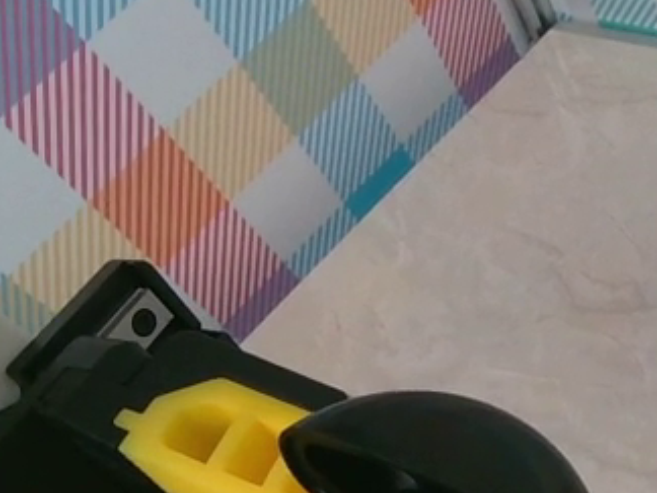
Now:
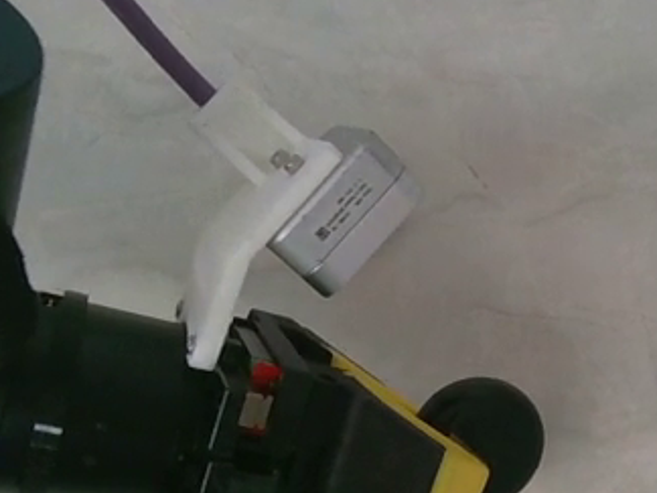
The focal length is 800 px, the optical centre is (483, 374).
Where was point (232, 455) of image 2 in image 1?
out of view
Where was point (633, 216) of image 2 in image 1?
out of view
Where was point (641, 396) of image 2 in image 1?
out of view
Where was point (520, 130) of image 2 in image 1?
out of view
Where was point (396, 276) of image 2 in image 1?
out of view
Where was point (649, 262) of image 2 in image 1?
out of view
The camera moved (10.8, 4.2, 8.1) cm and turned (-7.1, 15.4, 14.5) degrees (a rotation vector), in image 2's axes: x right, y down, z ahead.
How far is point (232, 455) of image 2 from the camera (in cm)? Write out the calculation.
Match in image 1: out of view, so can't triangulate
Depth by eye ≈ 20.4 cm
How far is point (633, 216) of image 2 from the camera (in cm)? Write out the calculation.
Match in image 1: out of view, so can't triangulate
Depth by eye ≈ 35.4 cm
